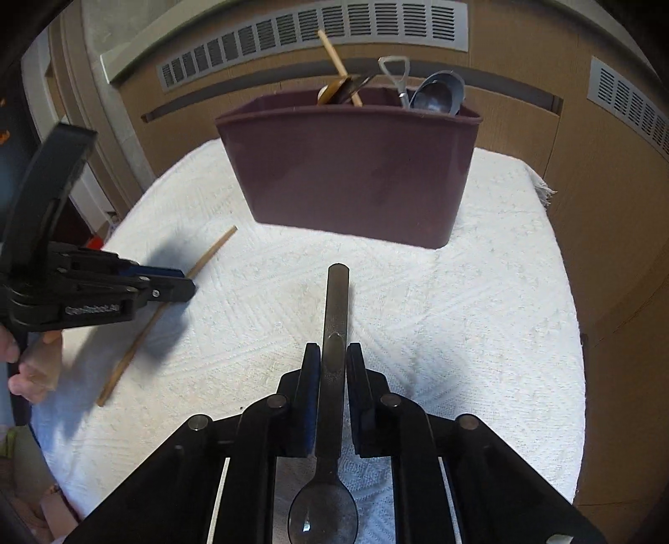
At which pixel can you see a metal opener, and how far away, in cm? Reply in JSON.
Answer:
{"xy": [395, 73], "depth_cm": 27.0}

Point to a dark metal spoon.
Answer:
(336,301)

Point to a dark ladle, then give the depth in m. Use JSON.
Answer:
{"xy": [439, 94], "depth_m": 0.142}

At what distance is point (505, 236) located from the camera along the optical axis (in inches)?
7.43

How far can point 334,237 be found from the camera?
0.679 ft

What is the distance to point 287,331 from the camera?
6.29 inches

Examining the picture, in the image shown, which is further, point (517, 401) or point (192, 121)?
point (192, 121)

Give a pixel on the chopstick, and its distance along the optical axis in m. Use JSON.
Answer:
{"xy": [208, 255], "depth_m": 0.212}

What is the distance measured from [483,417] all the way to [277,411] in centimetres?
11.4

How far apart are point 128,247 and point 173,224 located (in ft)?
0.243

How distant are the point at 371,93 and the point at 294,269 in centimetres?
15.8

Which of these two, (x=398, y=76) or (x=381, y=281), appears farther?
(x=398, y=76)

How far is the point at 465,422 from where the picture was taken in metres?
0.064

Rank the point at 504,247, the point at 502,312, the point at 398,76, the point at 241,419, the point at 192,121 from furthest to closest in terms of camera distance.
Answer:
1. the point at 192,121
2. the point at 398,76
3. the point at 504,247
4. the point at 502,312
5. the point at 241,419

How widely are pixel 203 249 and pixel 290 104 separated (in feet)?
0.516

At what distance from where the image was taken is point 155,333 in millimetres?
168

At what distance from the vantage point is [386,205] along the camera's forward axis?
17.1 centimetres

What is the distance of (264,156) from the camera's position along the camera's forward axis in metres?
0.166

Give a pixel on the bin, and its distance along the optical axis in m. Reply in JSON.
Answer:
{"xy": [356, 176], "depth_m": 0.159}

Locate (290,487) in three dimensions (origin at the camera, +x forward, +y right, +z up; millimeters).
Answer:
(101, -22, -105)

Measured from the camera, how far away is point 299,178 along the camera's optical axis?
0.571 ft

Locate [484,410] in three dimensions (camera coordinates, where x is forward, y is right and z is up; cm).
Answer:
(11.3, 8.5, -7.0)

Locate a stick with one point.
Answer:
(334, 55)
